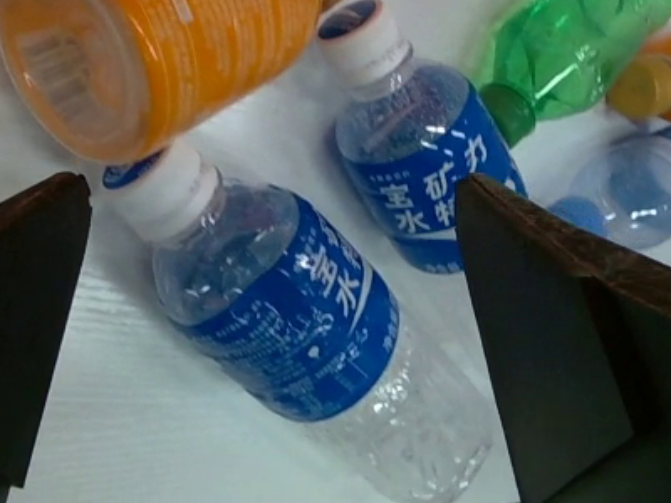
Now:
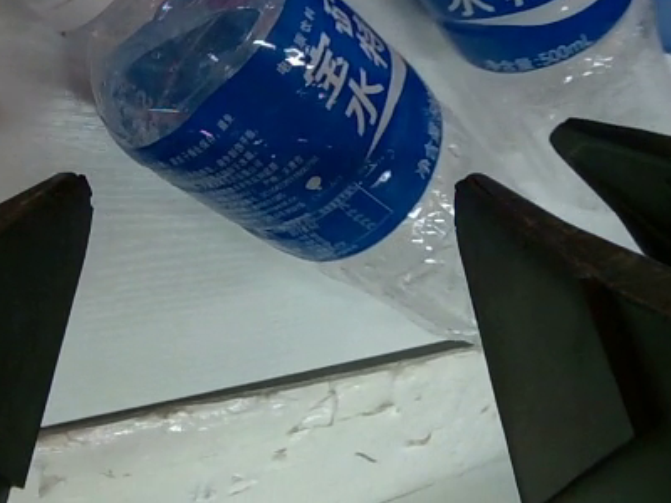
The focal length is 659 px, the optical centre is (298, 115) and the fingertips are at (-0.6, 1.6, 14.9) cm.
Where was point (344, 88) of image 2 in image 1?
[335, 282]
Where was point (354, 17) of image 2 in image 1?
[338, 234]
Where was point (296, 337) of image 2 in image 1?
out of view
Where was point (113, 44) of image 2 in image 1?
[180, 252]
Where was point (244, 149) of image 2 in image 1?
[268, 325]
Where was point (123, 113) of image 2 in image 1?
[184, 299]
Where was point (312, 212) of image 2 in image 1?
[310, 375]
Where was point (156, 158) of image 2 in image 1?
[205, 332]
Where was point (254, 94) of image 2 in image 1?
[276, 286]
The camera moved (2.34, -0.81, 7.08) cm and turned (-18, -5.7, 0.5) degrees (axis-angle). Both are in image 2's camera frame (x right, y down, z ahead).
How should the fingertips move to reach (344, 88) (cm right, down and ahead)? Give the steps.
Same point in image 1: (335, 282)
Lens distortion: small
With the camera's turn undone = (335, 282) rotated by (18, 5.7, -0.5) degrees = (400, 71)
Shift in x = 400 - 344 = 56 px
Pixels from centre = 400 - 298 = 102 px
Depth = (focal length × move right - pixels from centre × move ahead) / shift = (659 × 2.34 - 102 × 7.08) / 56 = (1542.06 - 722.16) / 56 = 819.9 / 56 = 14.6 cm
Right of the camera = (x - centre x) × depth / focal length = (344 - 298) × 14.6 / 659 = 1.0 cm
Down from the camera = (y - centre y) × depth / focal length = (88 - 115) × 14.6 / 659 = -0.6 cm
From the fingertips = (right, down, depth) - fingertips = (1.0, -0.6, 14.6) - (-0.6, 1.6, 14.9) = (1.6, -2.2, -0.3) cm
Would closing now pinch that exact spot? no
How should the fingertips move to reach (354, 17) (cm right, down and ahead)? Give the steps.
Same point in image 1: (338, 234)
Lens distortion: small
With the camera's turn undone = (338, 234) rotated by (18, 5.7, -0.5) degrees = (405, 24)
Shift in x = 405 - 354 = 51 px
Pixels from centre = 405 - 298 = 107 px
Depth = (focal length × move right - pixels from centre × move ahead) / shift = (659 × 2.34 - 107 × 7.08) / 51 = (1542.06 - 757.56) / 51 = 784.5 / 51 = 15.4 cm
Right of the camera = (x - centre x) × depth / focal length = (354 - 298) × 15.4 / 659 = 1.3 cm
Down from the camera = (y - centre y) × depth / focal length = (17 - 115) × 15.4 / 659 = -2.3 cm
From the fingertips = (right, down, depth) - fingertips = (1.3, -2.3, 15.4) - (-0.6, 1.6, 14.9) = (1.9, -3.9, 0.5) cm
Would closing now pinch that exact spot? no
